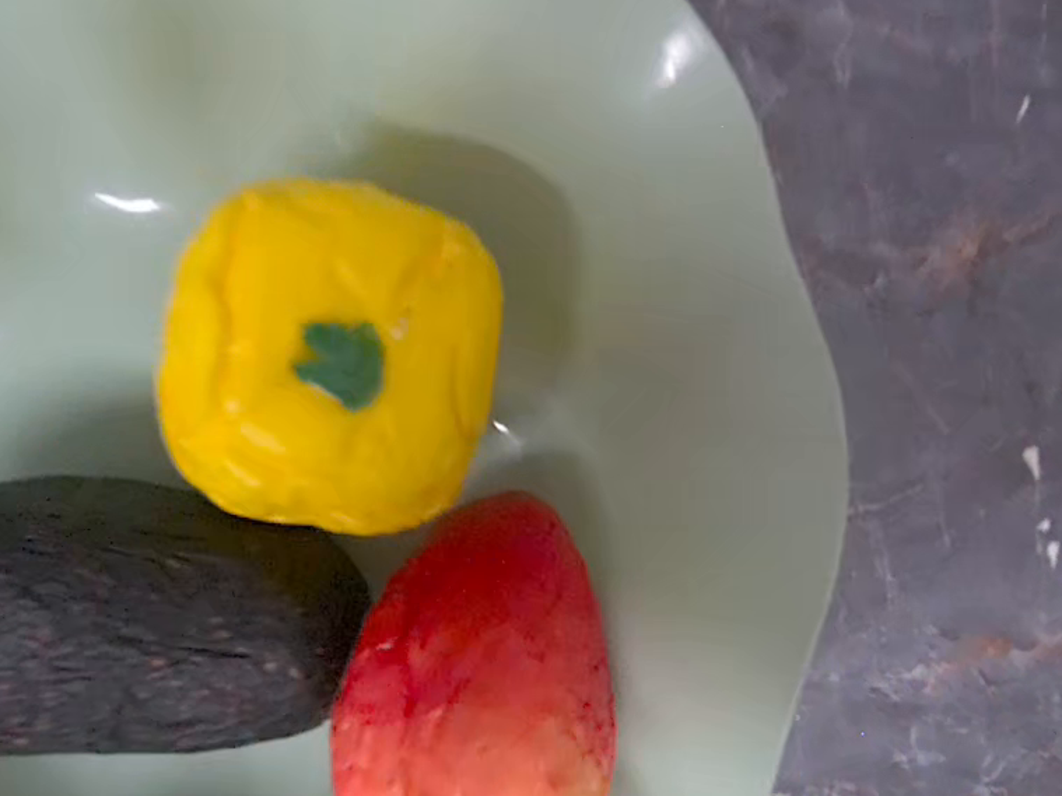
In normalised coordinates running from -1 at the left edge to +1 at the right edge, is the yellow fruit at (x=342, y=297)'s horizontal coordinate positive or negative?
Negative
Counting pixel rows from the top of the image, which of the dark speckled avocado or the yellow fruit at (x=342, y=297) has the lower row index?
The yellow fruit
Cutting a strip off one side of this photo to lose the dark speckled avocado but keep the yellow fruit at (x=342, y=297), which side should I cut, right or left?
Left
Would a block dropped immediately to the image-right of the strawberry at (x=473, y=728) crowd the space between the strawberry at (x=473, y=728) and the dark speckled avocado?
No
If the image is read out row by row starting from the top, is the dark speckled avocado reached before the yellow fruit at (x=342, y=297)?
No
